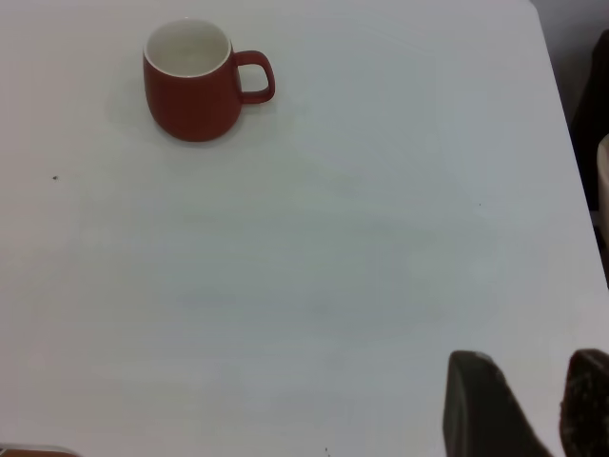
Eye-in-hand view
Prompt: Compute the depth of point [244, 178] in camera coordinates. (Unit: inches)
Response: roughly 22.2 inches

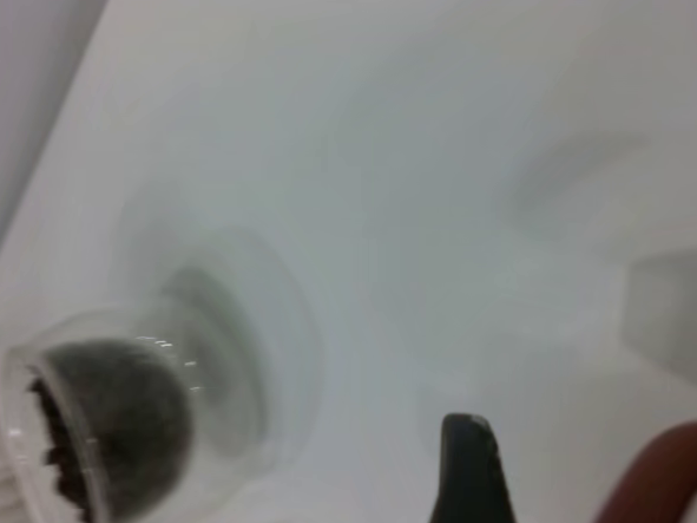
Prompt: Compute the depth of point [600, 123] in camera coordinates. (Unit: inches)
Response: roughly 5.8 inches

